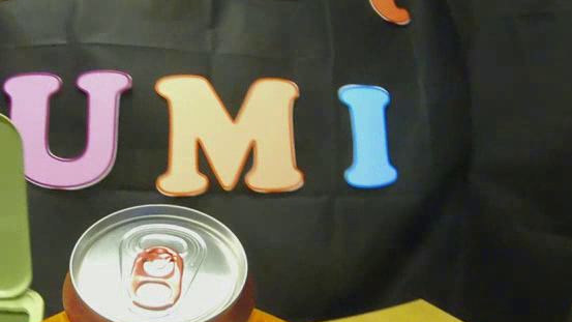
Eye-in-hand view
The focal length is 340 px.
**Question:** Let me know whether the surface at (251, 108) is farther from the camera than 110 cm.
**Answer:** nope

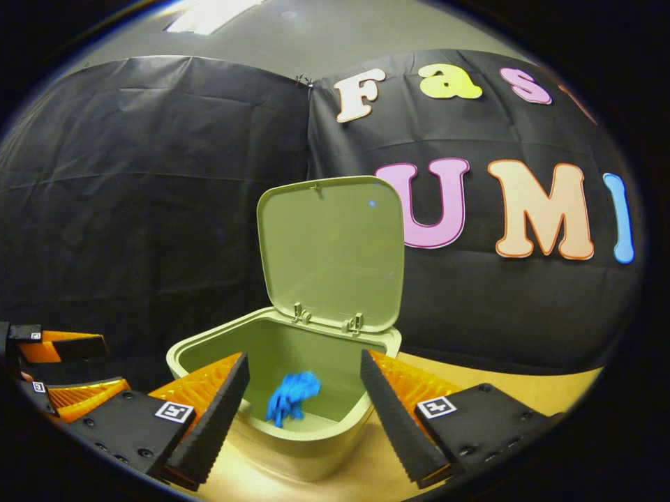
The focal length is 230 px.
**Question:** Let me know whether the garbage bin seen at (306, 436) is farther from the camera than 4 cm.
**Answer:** yep

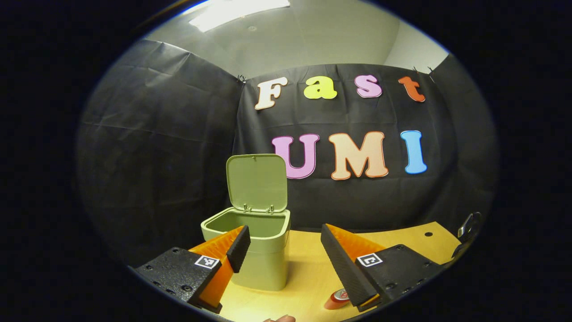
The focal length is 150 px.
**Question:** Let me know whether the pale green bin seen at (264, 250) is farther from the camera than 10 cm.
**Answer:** yep

